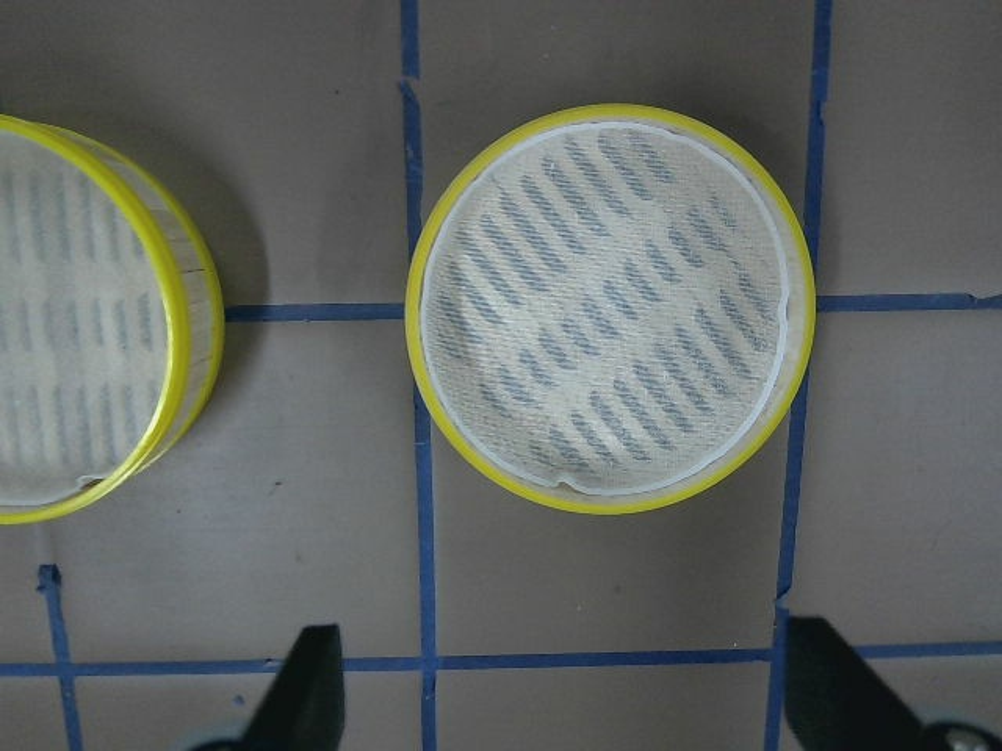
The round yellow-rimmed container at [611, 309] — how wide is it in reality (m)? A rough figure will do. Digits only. 0.23
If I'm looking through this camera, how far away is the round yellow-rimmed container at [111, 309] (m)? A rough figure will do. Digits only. 0.42
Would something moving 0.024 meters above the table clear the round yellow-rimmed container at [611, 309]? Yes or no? No.
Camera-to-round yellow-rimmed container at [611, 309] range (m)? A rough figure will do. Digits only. 0.43
